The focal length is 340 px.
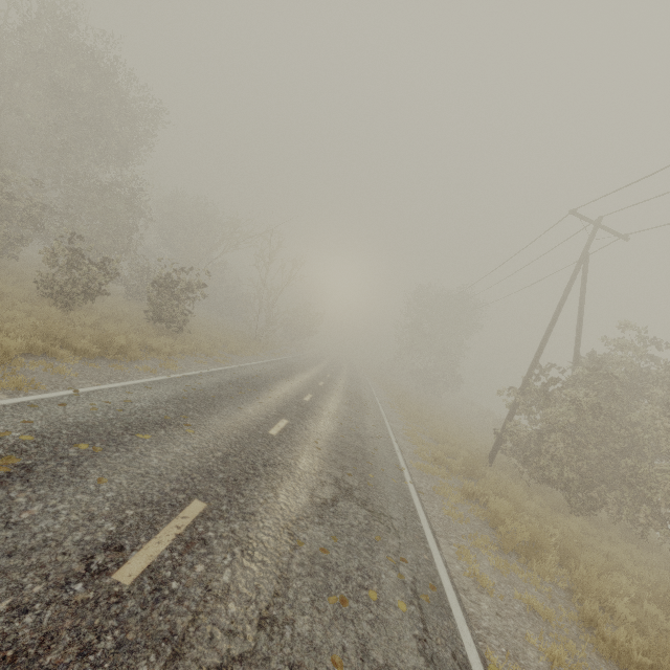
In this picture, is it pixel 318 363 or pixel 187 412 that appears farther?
pixel 318 363

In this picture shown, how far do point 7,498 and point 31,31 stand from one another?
2386 centimetres

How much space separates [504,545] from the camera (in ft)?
23.1

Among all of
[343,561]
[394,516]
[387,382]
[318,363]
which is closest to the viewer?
[343,561]

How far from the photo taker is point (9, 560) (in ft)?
8.98

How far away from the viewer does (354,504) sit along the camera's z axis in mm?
6086

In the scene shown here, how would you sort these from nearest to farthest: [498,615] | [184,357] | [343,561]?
[343,561] → [498,615] → [184,357]

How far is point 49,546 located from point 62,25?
25.9m

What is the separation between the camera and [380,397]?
24781mm

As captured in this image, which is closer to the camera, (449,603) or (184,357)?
(449,603)

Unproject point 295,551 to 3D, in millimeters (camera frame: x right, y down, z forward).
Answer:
(-490, 2697, 4180)

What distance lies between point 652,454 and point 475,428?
1691 cm

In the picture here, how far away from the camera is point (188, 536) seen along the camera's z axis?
12.2 feet

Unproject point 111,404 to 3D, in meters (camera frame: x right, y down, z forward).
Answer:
(-4.26, 1.33, 6.39)

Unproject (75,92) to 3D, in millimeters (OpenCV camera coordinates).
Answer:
(-13221, -12366, 17094)

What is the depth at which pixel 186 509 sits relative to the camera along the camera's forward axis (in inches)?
163

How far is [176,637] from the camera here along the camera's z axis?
2643 millimetres

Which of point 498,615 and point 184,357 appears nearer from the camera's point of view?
point 498,615

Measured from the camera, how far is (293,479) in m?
6.03

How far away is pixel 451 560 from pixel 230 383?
8.03m

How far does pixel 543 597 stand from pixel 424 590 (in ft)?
10.1

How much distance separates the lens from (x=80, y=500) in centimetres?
365

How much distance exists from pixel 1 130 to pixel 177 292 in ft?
39.5
